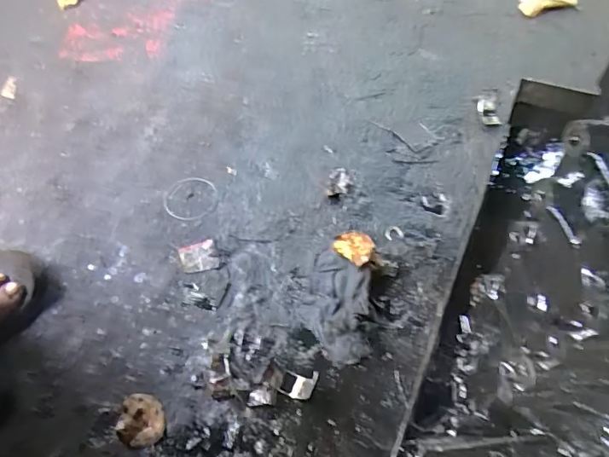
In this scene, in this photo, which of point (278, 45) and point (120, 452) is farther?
point (278, 45)

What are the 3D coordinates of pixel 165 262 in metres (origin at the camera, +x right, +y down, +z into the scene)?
(-0.187, 0.046, 0.646)

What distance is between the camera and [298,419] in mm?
523

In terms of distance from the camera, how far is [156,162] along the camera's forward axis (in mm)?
756

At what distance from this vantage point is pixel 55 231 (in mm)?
681

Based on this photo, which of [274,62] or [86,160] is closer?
[86,160]

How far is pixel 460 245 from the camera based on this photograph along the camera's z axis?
0.65 m

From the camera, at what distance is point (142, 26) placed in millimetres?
998

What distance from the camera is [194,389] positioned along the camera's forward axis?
54.4 cm

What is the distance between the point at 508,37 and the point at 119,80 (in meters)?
0.76

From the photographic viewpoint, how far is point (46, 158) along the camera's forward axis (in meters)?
0.77

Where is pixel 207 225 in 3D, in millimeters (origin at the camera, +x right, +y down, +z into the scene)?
(-138, -4, 683)

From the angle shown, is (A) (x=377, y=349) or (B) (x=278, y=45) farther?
(B) (x=278, y=45)

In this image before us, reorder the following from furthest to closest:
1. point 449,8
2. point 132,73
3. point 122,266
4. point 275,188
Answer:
point 449,8, point 132,73, point 275,188, point 122,266

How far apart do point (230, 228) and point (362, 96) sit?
0.36 meters

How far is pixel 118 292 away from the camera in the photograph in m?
0.62

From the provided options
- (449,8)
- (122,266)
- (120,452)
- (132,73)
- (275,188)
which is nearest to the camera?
(120,452)

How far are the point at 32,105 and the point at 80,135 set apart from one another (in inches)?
5.84

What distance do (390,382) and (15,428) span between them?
1.365 feet

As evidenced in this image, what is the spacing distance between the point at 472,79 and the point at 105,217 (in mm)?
659

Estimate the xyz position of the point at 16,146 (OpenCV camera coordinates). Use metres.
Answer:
(-0.480, -0.137, 0.797)

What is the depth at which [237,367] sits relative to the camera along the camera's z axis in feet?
1.83

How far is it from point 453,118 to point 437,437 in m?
0.52
